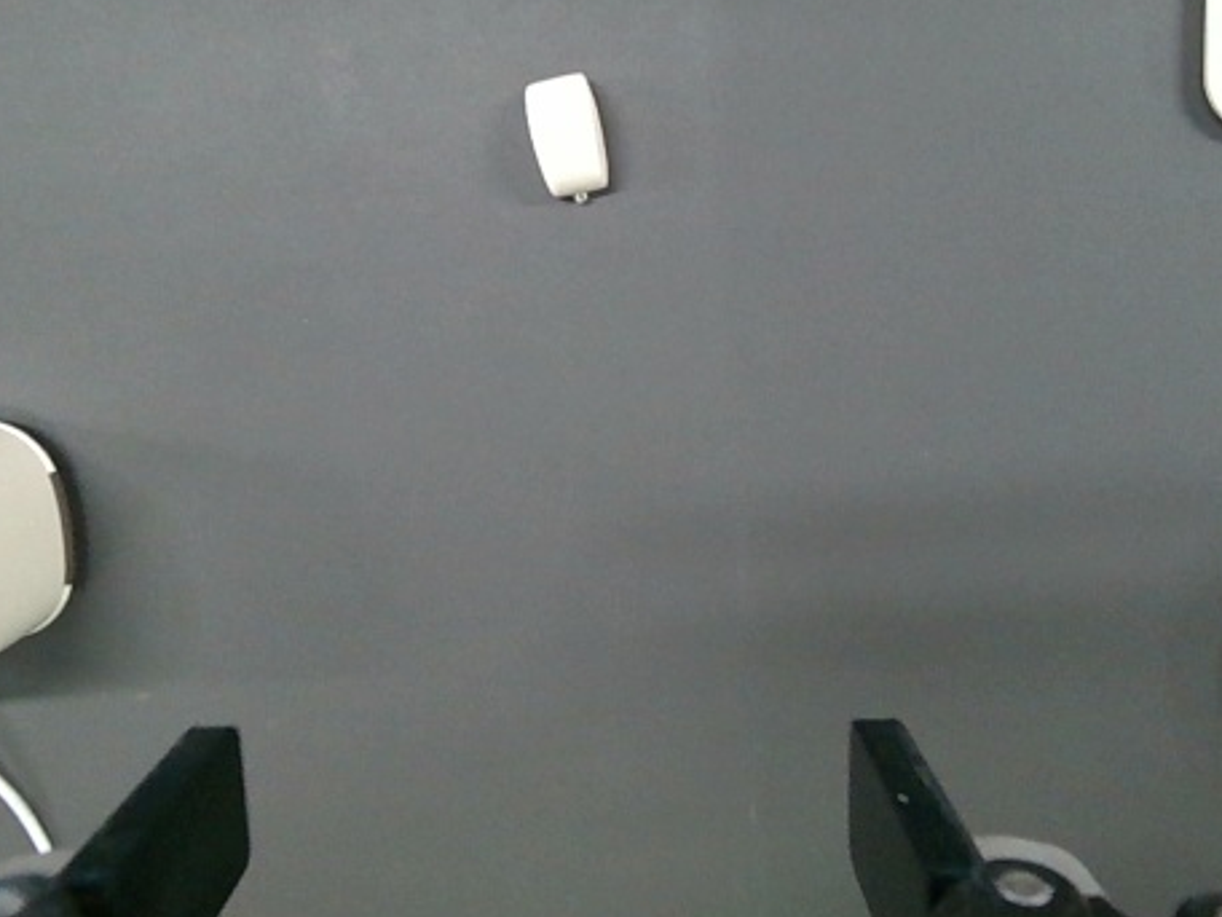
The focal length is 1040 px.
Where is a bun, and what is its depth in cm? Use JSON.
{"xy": [569, 138], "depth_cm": 55.3}
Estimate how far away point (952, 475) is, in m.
0.606
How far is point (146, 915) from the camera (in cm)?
12.0
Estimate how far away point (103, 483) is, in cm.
62.4
